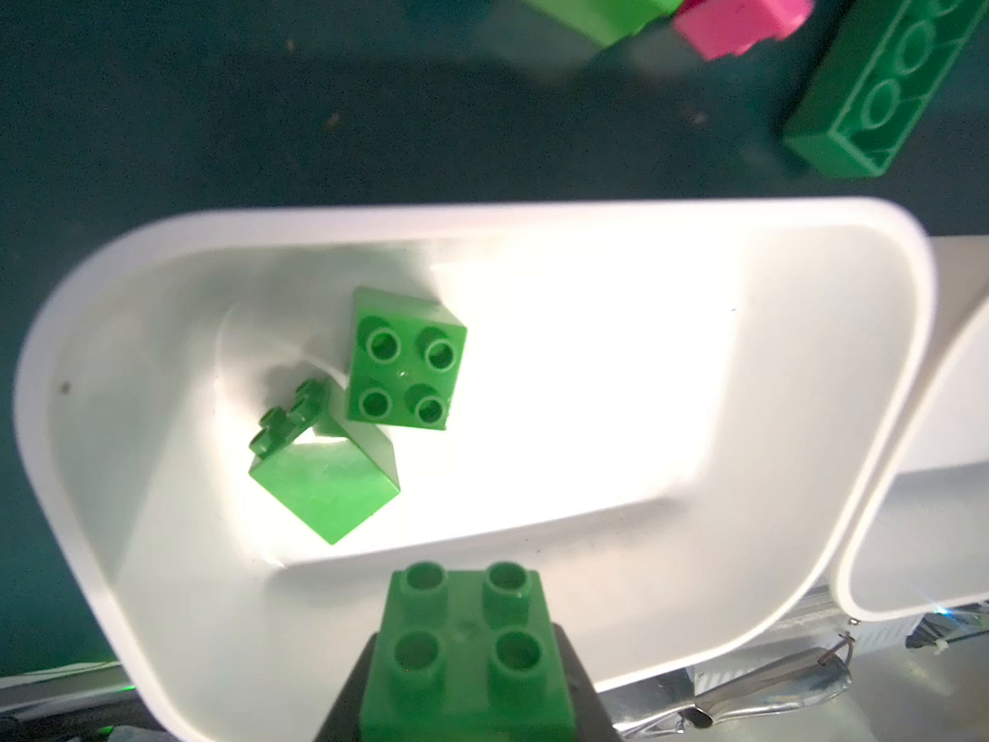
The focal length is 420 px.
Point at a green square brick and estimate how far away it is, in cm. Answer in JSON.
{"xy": [408, 336], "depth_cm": 11.4}
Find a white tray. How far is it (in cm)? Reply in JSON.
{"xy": [693, 351], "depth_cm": 18.4}
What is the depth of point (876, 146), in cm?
14.9
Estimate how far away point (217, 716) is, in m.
0.128
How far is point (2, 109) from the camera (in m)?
0.109
